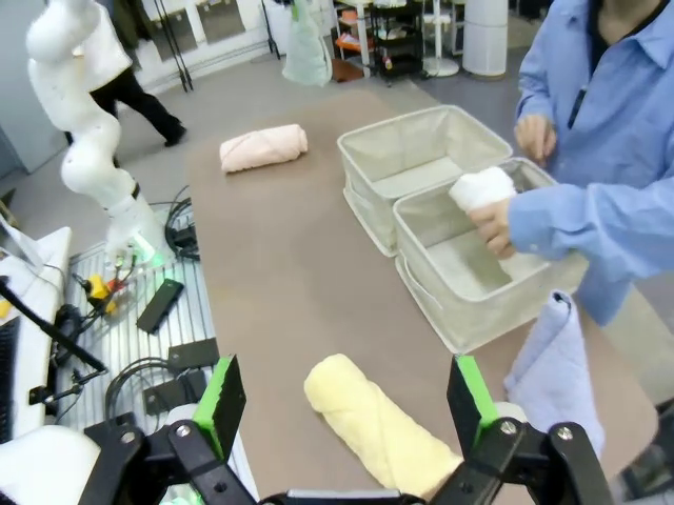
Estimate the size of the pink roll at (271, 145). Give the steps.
Physical span ≈ 22.0 cm
Endpoints: (220, 156), (307, 139)
Span in the image = √((307 - 220)² + (156 - 139)²) = 89 px
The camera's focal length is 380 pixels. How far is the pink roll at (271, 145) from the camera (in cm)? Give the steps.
Distance from the camera = focal length × physical span / span in the image = 380 × 22.0 / 89 = 93.9 cm
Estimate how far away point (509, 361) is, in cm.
53.4
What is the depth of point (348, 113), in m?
1.05
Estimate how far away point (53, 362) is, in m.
0.78
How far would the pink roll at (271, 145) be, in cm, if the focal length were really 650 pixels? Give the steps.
Distance from the camera = focal length × physical span / span in the image = 650 × 22.0 / 89 = 160.7 cm
